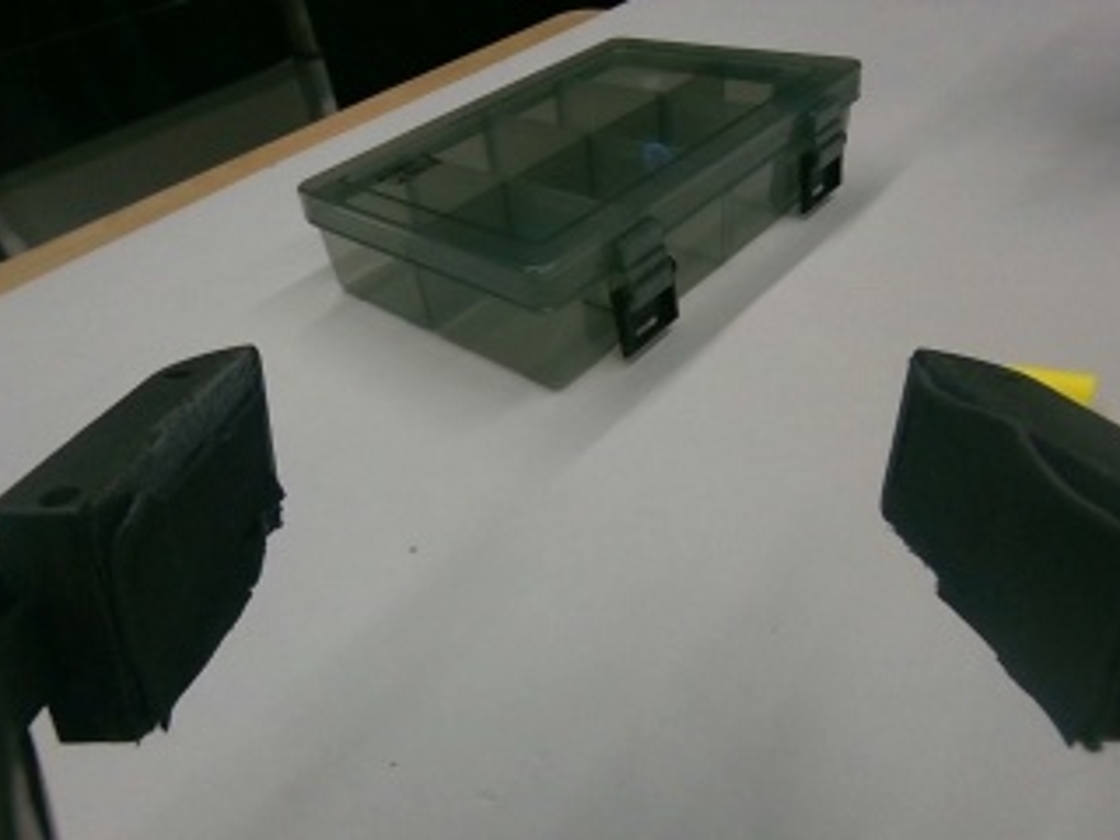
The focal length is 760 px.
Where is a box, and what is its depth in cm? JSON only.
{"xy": [526, 225], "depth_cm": 24.9}
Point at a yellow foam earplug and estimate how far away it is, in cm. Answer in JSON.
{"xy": [1083, 376], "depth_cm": 21.3}
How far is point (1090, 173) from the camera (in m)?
0.306
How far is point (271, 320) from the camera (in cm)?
31.1
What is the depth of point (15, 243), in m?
1.449
